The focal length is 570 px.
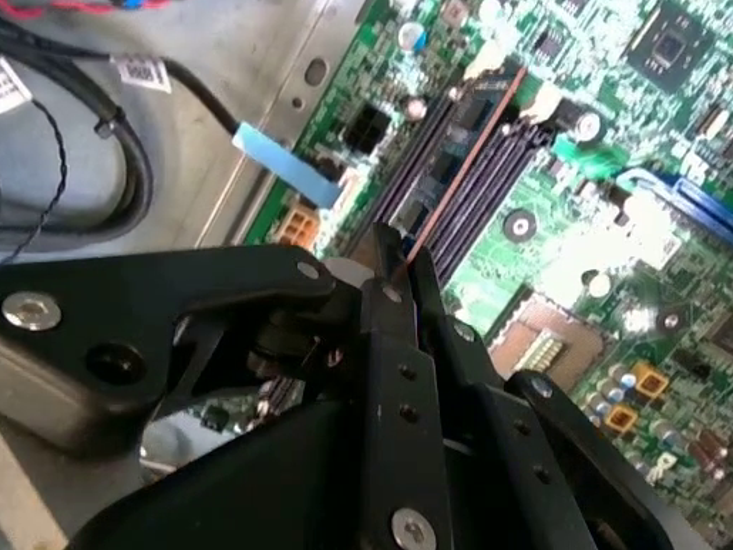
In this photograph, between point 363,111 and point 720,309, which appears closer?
point 363,111

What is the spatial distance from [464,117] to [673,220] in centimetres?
8.9

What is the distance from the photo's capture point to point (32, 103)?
18.1 centimetres

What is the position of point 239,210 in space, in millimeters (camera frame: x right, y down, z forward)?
(-44, -23, 198)

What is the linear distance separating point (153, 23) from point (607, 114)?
15.0 centimetres

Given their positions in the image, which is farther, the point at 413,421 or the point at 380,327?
the point at 380,327

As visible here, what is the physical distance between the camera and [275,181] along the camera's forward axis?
0.19 m

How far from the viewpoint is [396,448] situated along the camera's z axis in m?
0.07

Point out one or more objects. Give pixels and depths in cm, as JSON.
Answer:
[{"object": "ram", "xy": [464, 157], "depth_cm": 18.0}]

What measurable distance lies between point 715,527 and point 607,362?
108mm

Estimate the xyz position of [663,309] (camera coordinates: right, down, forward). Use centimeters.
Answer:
(11.4, 1.3, 21.4)

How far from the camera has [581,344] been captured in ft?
0.70

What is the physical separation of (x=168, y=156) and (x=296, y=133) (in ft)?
0.15

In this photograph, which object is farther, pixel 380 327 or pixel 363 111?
pixel 363 111

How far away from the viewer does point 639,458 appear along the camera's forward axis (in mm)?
238

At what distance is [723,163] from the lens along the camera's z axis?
194mm

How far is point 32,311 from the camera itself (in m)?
0.07

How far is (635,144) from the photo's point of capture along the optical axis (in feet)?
0.62
